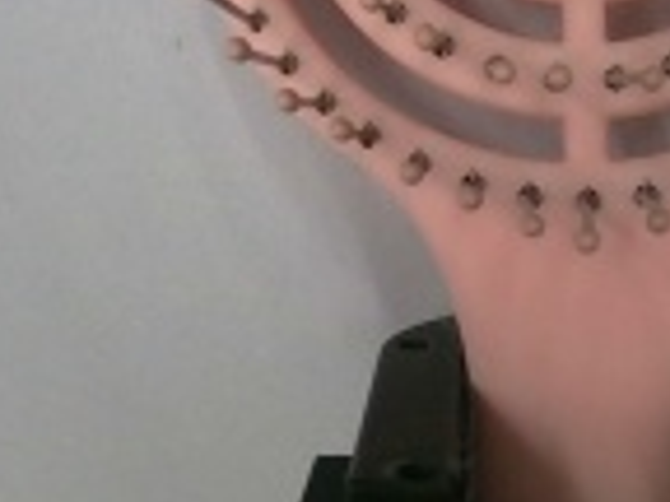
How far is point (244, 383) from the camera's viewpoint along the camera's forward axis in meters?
0.11

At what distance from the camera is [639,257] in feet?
0.23

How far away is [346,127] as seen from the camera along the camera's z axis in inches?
2.94

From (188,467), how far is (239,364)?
0.042ft

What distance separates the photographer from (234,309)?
0.11 m

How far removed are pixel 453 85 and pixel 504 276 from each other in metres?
0.01

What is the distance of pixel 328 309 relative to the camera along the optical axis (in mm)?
107

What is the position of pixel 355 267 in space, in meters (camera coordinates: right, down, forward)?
(0.003, 0.002, 0.106)

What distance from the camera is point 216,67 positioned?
106 mm

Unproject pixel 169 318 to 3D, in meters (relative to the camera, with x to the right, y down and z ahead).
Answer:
(-0.017, 0.007, 0.110)

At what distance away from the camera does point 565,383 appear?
2.80 inches

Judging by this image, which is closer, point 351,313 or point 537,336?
point 537,336

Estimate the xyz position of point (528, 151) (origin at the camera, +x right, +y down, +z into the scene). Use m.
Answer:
(0.014, -0.007, 0.072)

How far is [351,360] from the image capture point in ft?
0.35

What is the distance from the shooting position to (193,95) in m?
0.11

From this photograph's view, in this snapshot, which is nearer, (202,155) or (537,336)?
(537,336)

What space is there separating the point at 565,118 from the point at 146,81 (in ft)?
0.17

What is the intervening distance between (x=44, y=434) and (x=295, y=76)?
0.06m
